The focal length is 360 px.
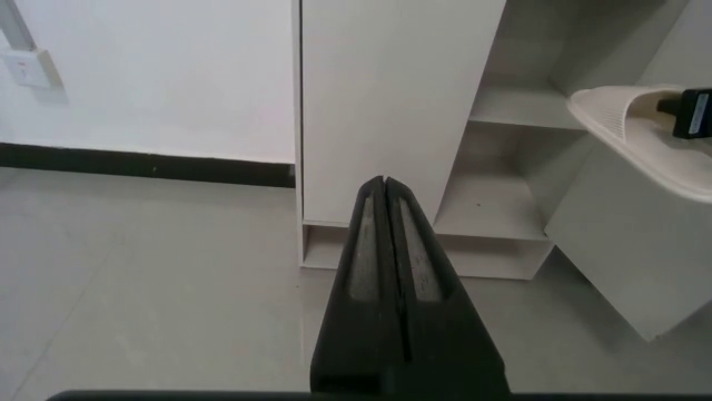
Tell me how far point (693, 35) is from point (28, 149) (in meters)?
1.410

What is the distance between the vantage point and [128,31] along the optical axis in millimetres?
770

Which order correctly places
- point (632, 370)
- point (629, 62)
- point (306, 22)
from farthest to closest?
point (632, 370) > point (629, 62) > point (306, 22)

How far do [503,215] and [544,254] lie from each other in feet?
0.418

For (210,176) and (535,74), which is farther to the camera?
(210,176)

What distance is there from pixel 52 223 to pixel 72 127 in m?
0.247

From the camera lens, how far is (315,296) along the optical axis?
2.605 feet

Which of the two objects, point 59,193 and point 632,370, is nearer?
point 632,370

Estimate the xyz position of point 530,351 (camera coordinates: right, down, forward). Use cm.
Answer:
(37.1, 30.1, 74.6)

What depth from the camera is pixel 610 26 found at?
63.6cm

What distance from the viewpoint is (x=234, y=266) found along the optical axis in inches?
32.57

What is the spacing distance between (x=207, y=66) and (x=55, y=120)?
43.9cm

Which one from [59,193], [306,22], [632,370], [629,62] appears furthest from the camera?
[59,193]

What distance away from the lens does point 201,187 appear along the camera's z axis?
98.4 centimetres

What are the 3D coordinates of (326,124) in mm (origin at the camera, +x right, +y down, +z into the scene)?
(-43, -134, 583)

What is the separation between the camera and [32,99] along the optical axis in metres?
0.863

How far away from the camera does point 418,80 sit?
0.541 meters

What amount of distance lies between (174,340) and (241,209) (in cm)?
35.7

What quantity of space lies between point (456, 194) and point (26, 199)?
107.3cm

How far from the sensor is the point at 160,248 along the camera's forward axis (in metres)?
0.842

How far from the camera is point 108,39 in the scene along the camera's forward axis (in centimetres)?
78.0

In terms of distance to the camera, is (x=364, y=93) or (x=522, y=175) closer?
(x=364, y=93)

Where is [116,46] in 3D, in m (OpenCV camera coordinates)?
(-0.523, -0.357, 0.788)
